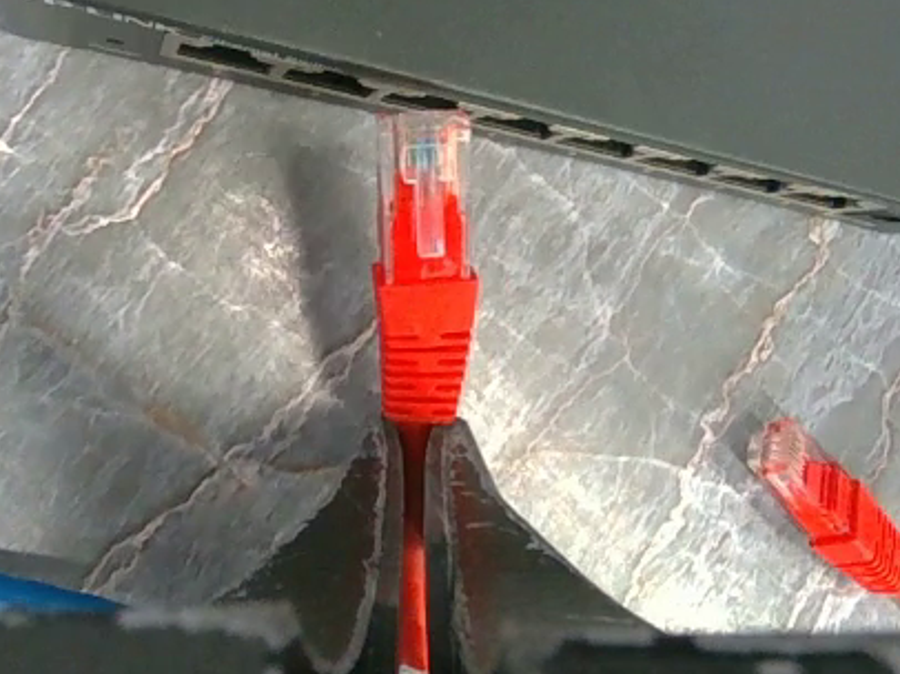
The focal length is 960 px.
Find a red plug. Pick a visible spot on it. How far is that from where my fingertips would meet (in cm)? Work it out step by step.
Where the fingertips would meet: pixel (419, 442), depth ≈ 14.9 cm
Red plug: pixel (856, 539), depth ≈ 18.0 cm
Forward = object depth - fingertip depth = 18.0 - 14.9 = 3.1 cm
Right of the fingertips ≈ 8.2 cm
Down from the fingertips ≈ 2.2 cm
Straight-line distance = sqrt(forward^2 + right^2 + down^2) = sqrt(3.1^2 + 8.2^2 + 2.2^2) = 9.0 cm
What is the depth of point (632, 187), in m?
0.167
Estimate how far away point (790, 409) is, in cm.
18.1
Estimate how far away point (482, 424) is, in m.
0.160
